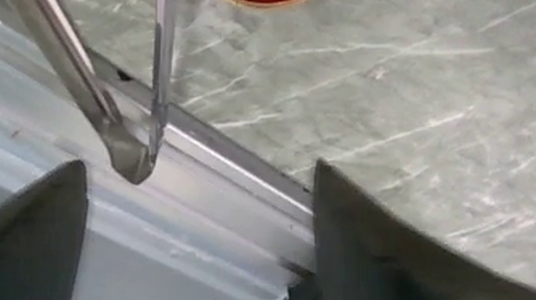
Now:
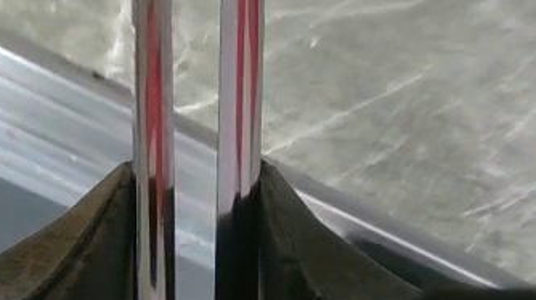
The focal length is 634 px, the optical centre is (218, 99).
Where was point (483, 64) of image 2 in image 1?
[517, 110]
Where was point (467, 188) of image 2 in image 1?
[459, 213]
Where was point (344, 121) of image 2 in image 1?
[377, 149]
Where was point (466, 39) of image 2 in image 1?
[512, 87]
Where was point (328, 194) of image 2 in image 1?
hidden
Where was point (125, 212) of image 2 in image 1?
on the gripper
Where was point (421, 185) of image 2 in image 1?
[421, 209]
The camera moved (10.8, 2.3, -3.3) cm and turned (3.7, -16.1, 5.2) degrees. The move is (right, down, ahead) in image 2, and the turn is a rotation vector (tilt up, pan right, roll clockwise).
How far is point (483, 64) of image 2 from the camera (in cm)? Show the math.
In image 1: (517, 110)
Lens distortion: small
With the camera's turn undone = (517, 110) rotated by (-3.7, 16.1, -5.2) degrees = (778, 116)
Disparity in x = 778 - 483 = 295 px
Pixels from centre = 778 - 218 = 560 px
Depth = (focal length * move right - pixels from centre * move ahead) / disparity = (634 * 10.8 - 560 * (-3.3)) / 295 = (6847.2 - (-1848)) / 295 = 8695.2 / 295 = 29.5 cm
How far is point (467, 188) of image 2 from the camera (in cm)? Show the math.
In image 1: (459, 213)
Lens distortion: small
With the camera's turn undone = (459, 213) rotated by (-3.7, 16.1, -5.2) degrees = (714, 244)
Disparity in x = 714 - 467 = 247 px
Pixels from centre = 714 - 218 = 496 px
Depth = (focal length * move right - pixels from centre * move ahead) / disparity = (634 * 10.8 - 496 * (-3.3)) / 247 = (6847.2 - (-1636.8)) / 247 = 8484 / 247 = 34.3 cm
